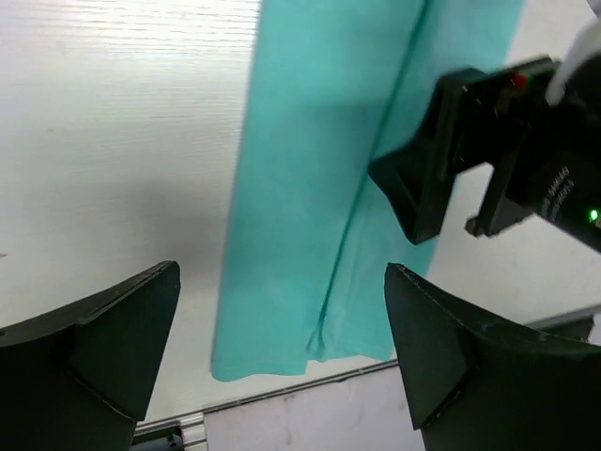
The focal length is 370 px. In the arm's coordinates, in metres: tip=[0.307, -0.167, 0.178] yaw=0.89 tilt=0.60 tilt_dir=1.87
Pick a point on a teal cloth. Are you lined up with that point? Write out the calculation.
Teal cloth: pixel (347, 70)
Going straight down, the gripper lands at: (214, 174)
Offset right in the image: about 0.110 m
Offset up in the image: about 0.076 m
Image right, in the arm's axes = (cos(yaw), sin(yaw)) = (cos(0.89), sin(0.89)) = (0.629, 0.777)
Image up, in the arm's axes = (-sin(yaw), cos(yaw)) = (-0.777, 0.629)
Move = offset right * image right + offset up * image up = 0.110 * (0.629, 0.777) + 0.076 * (-0.777, 0.629) = (0.010, 0.133) m
Target = tip + move = (0.307, -0.167) + (0.010, 0.133) = (0.317, -0.034) m
Distance to move = sqrt(0.010^2 + 0.133^2) = 0.133 m
Lined up (within 0.02 m)? 0.133 >= 0.02, so no
